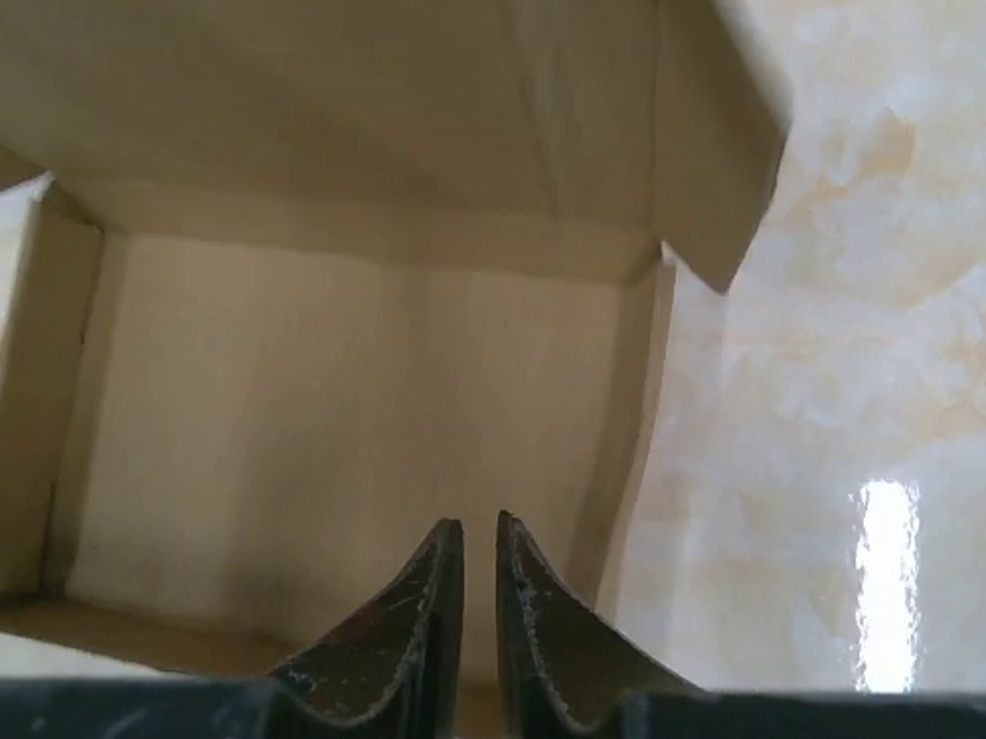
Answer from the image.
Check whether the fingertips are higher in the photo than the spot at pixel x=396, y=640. Yes.
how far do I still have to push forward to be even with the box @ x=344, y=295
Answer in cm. 11.9 centimeters.
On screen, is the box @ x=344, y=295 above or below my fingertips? Above.
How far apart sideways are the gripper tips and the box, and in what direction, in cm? Left 4.7 centimeters.
